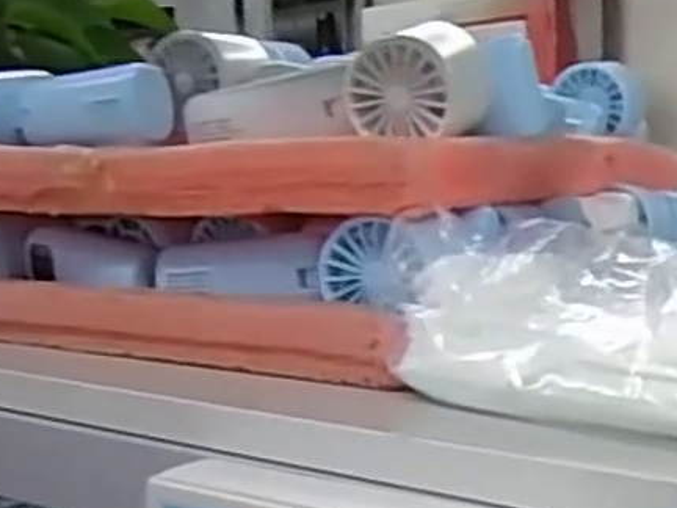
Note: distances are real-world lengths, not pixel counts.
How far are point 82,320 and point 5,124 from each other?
13.2 centimetres

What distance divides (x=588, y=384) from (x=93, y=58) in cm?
47.3

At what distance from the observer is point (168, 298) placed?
542mm

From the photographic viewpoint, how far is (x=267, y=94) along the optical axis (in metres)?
0.545

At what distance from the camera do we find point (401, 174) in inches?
17.34

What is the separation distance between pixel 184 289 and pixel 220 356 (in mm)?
45

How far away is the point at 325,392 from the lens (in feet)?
1.505

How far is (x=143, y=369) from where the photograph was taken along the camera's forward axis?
0.529 m

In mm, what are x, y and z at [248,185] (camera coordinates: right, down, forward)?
(-39, -30, 483)

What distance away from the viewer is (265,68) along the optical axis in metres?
0.612

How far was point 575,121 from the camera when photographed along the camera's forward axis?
2.261 feet

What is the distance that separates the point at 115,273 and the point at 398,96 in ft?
0.587

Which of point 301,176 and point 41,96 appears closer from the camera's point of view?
point 301,176

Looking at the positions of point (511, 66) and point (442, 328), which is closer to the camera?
point (442, 328)

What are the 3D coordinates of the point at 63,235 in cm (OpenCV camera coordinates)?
(-15.2, -1.0, 61.8)

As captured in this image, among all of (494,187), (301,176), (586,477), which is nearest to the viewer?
(586,477)

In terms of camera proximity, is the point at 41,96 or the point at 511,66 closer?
the point at 511,66

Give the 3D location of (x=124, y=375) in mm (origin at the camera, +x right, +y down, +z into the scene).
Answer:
(-103, 59, 537)

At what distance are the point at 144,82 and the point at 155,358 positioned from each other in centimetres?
13.7

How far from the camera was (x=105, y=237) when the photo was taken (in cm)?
60.1

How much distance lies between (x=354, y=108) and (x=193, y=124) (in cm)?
10.4

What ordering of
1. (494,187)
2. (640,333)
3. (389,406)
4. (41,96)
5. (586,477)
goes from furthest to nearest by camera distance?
(41,96), (494,187), (389,406), (640,333), (586,477)

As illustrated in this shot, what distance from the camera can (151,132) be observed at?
21.91 inches
